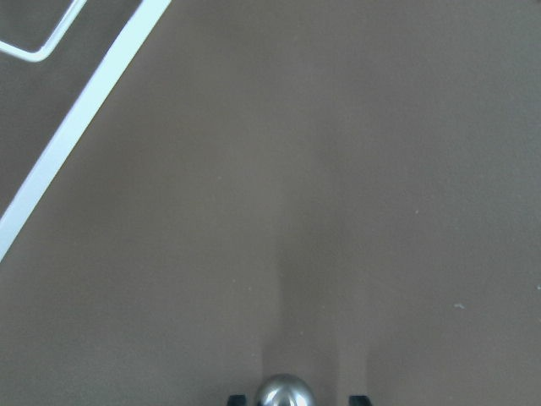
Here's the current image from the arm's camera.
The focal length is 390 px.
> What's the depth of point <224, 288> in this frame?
Looks like 16.5 cm.
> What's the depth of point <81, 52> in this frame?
Looks like 16.5 cm.
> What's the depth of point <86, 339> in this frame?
Looks like 16.9 cm.
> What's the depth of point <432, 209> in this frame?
Looks like 15.8 cm.
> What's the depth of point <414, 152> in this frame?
Looks like 15.8 cm.
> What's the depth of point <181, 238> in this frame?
Looks like 16.5 cm.
